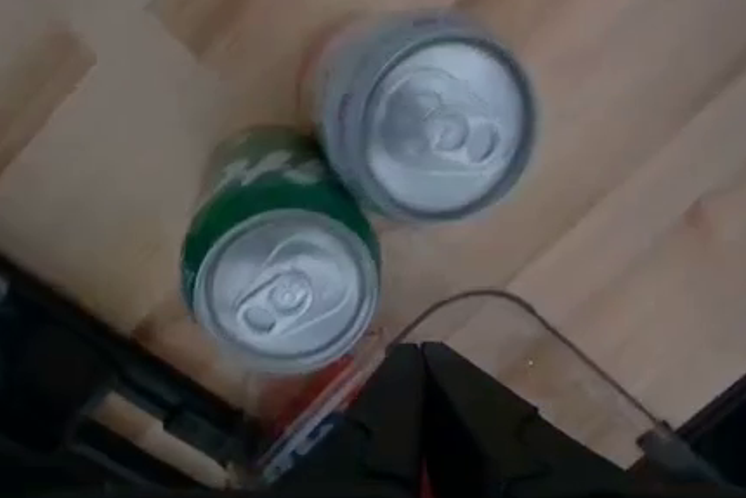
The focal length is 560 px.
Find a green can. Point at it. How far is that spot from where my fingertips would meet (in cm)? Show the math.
Where the fingertips would meet: at (413, 371), depth ≈ 11.0 cm
Green can: at (281, 250), depth ≈ 16.5 cm
Ahead = object depth - fingertip depth = 16.5 - 11.0 = 5.5 cm
Right of the fingertips ≈ -3.3 cm
Down from the fingertips ≈ -2.6 cm
Straight-line distance = sqrt(ahead^2 + right^2 + down^2) = sqrt(5.5^2 + (-3.3)^2 + (-2.6)^2) = 6.9 cm
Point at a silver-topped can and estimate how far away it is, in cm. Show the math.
Location: (417, 103)
Edge pixels: (328, 159), (517, 64)
Size in the image = sqrt((517 - 328)^2 + (159 - 64)^2) = 212 px
Physical size ≈ 6.1 cm
Depth = focal length * physical size / size in the image = 560 * 6.1 / 212 = 16.1 cm
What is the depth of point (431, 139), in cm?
16.2
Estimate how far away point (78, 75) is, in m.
0.244
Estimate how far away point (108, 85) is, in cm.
24.8
